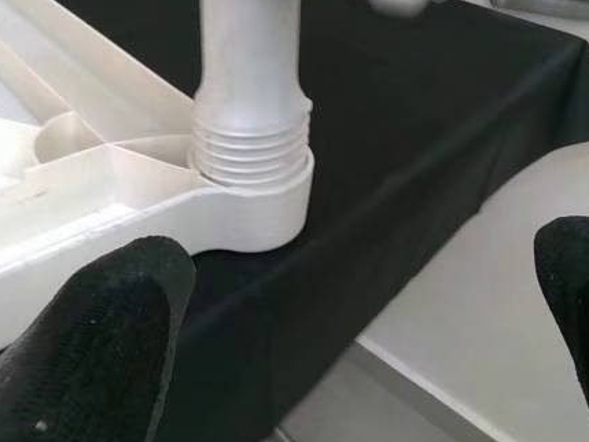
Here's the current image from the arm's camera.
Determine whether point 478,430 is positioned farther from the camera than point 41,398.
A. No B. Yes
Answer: B
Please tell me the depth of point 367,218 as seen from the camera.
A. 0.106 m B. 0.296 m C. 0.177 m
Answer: B
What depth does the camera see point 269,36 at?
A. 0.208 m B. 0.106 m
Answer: A
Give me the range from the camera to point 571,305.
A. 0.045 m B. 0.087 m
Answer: B
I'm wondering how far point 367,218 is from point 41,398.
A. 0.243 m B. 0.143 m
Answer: A
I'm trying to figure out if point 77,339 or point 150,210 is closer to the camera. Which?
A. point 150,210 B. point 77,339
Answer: B
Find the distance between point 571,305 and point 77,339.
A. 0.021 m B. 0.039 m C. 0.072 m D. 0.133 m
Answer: C
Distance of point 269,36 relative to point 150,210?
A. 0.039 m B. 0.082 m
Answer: B
